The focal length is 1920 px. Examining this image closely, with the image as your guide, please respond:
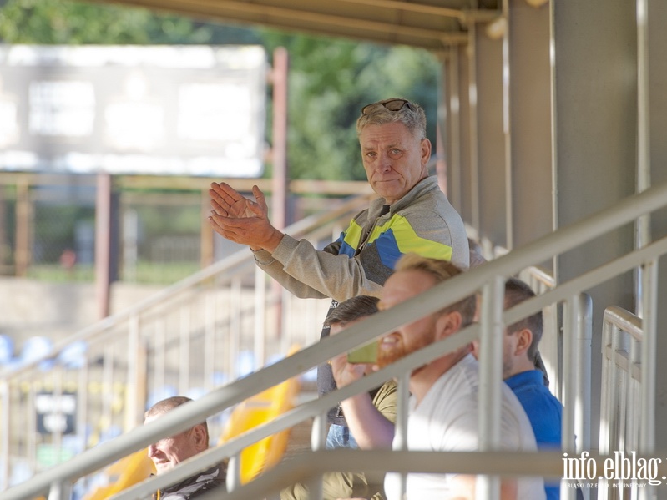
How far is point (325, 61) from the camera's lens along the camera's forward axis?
5003cm

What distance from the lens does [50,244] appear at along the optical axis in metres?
42.5

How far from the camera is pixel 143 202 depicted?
28.2m

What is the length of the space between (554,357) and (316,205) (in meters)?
23.6

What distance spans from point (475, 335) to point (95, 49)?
1999 cm

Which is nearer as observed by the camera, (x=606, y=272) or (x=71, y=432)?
(x=606, y=272)

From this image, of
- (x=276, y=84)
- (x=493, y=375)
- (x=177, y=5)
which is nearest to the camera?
(x=493, y=375)

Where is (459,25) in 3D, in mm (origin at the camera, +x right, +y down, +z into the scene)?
(1058, -1886, 16102)

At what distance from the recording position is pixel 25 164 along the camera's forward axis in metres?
23.4

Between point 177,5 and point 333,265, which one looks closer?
point 333,265

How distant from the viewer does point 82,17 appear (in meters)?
48.3

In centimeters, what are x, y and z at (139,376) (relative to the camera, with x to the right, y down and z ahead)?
(-157, 102, 1554)

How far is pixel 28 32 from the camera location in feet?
157

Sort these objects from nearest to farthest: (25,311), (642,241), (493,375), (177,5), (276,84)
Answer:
(493,375) < (642,241) < (177,5) < (276,84) < (25,311)

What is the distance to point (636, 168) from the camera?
6.21 meters

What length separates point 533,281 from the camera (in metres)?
8.99

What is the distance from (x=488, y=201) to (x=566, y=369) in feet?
33.0

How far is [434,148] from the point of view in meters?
49.3

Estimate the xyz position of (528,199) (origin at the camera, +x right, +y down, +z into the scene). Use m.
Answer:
(1.02, -0.26, 9.99)

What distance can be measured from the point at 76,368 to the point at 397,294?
48.5ft

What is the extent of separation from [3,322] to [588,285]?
24770mm

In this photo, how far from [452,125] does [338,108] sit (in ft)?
106

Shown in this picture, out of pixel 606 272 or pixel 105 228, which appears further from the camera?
pixel 105 228
